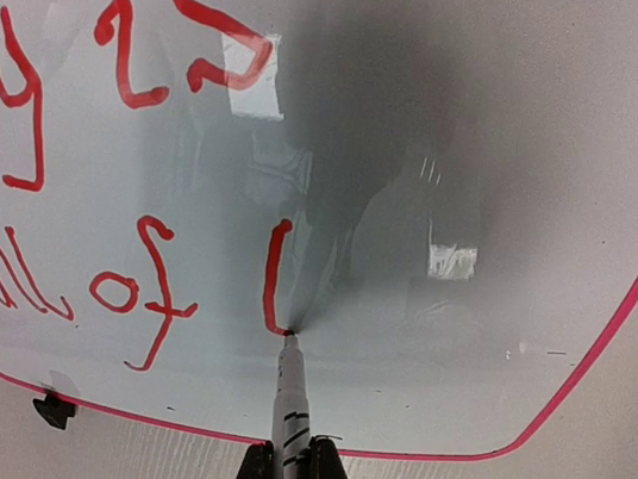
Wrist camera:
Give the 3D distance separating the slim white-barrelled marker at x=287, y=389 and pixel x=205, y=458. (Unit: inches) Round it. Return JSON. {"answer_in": 6}
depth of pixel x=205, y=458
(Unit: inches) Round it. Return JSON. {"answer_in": 9}
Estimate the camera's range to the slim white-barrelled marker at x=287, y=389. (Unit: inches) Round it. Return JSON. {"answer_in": 4}
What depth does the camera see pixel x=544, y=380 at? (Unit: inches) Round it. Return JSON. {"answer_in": 6}
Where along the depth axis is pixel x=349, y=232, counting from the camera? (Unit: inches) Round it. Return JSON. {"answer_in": 4}
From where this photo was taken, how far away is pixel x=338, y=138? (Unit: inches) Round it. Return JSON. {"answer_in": 4}
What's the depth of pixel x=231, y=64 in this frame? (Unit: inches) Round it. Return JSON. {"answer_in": 3}
